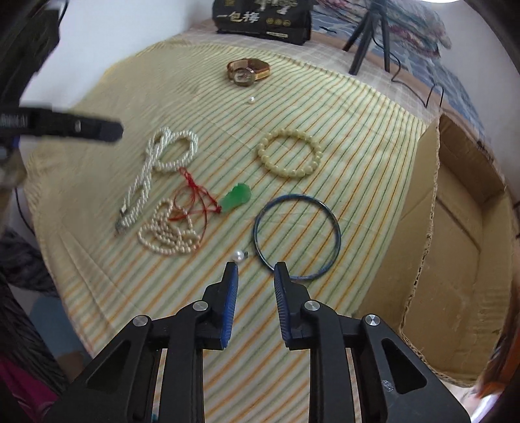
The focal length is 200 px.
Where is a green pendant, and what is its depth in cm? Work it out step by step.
Position in the image: (235, 197)
Edges: (219, 204), (250, 189)
Span in the image = √((250 − 219)² + (204 − 189)²) = 34 px
Physical span ≈ 3.1 cm
Depth = focal length × physical span / span in the image = 200 × 3.1 / 34 = 18.2 cm
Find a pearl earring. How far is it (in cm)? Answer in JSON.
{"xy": [239, 255], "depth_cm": 16.0}
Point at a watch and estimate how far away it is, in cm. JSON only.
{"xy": [248, 71], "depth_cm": 23.5}
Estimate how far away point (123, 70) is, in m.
0.295
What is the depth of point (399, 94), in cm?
25.8
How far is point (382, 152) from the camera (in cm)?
19.5
